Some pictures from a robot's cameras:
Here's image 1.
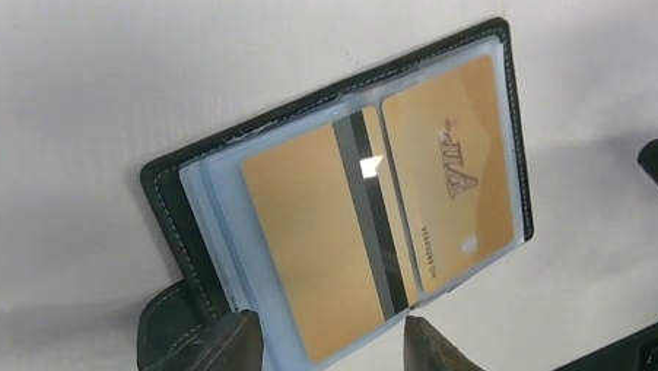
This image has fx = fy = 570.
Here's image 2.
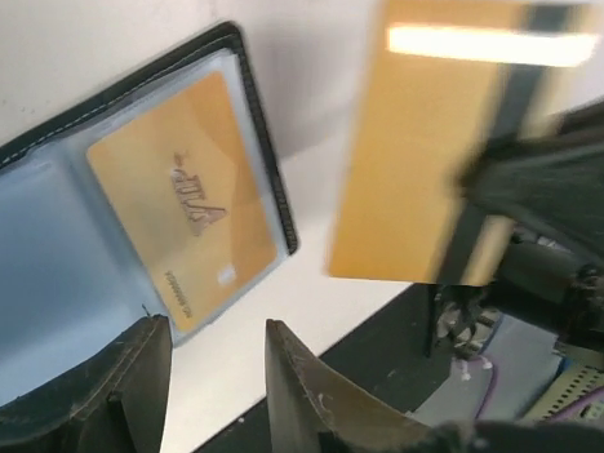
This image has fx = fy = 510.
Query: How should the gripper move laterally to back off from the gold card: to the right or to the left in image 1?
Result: Left
